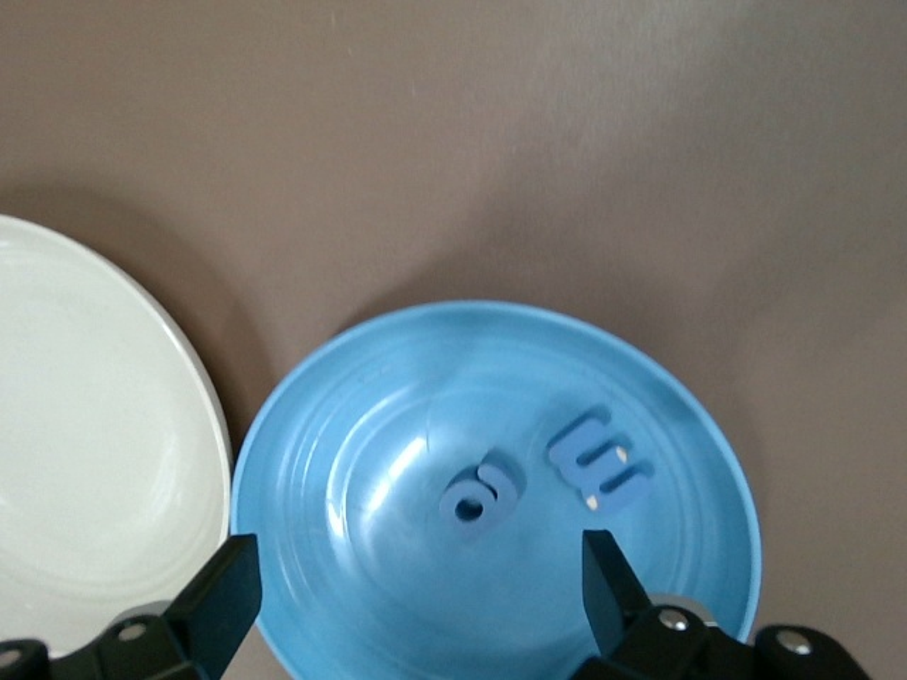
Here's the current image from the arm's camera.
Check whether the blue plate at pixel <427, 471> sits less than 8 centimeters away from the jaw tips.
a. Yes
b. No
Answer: a.
